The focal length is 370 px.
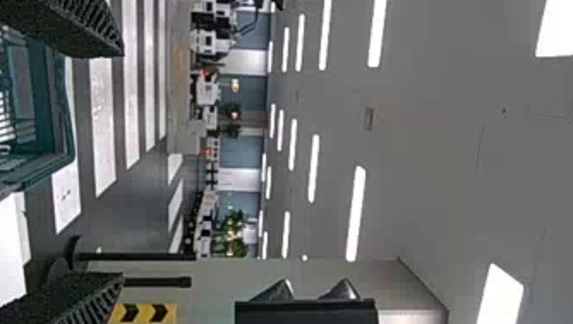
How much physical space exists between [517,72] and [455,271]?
1364 mm

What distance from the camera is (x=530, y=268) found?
2010 mm

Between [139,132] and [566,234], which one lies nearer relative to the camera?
[566,234]

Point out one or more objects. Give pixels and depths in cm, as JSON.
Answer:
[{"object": "crate", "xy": [40, 162], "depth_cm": 42.3}]

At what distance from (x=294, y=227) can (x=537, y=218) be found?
6494mm

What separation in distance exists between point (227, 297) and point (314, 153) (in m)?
4.436

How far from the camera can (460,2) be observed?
2.728 meters

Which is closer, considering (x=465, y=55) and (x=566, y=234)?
(x=566, y=234)

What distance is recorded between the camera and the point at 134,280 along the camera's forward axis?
92.57 inches

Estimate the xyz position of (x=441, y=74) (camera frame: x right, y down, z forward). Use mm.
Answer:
(1186, -673, 2931)

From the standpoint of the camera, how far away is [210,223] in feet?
33.703

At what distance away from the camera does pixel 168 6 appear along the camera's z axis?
6.113 metres

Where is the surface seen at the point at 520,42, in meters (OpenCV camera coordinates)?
(1.300, -0.670, 2.148)

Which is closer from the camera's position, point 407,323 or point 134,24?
point 407,323

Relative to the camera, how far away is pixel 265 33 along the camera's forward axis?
12.510m

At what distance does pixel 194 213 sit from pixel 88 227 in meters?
7.847

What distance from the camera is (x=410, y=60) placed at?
11.265 feet

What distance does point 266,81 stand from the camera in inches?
501.77
